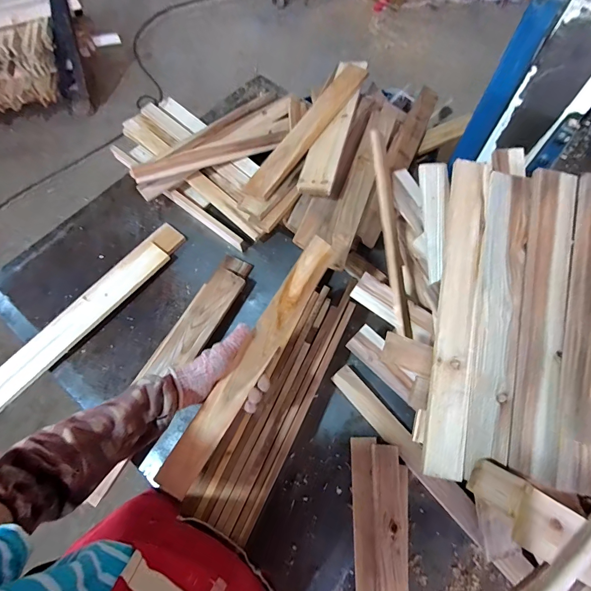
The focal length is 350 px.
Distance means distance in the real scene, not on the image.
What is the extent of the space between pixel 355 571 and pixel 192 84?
227.8cm

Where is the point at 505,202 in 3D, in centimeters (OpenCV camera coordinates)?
(35.6, -15.6, 59.6)

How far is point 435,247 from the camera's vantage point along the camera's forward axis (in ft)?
2.091

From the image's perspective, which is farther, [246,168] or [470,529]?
[246,168]

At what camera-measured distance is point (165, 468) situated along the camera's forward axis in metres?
0.478

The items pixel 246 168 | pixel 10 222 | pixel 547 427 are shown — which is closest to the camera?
pixel 547 427

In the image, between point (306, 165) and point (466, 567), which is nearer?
point (466, 567)

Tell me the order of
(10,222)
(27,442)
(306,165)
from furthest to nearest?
(10,222) > (306,165) > (27,442)

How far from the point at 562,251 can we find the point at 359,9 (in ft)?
7.604

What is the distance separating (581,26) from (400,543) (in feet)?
2.933

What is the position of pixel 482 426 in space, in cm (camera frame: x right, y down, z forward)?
(28.8, 20.2, 52.3)

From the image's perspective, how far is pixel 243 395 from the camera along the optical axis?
0.534 meters

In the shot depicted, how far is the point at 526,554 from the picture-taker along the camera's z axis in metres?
0.557

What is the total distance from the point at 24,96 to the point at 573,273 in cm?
219.4

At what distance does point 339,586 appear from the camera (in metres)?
0.571

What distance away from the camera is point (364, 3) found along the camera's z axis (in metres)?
2.234

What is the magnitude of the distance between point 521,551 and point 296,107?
110.3 cm

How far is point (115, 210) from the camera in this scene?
911 mm

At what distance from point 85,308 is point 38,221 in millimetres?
1302

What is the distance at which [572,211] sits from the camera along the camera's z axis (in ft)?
1.903

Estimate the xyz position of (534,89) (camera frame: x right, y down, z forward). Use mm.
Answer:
(454, -387, 682)

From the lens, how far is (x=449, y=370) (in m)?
0.533

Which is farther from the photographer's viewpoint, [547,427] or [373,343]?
[373,343]
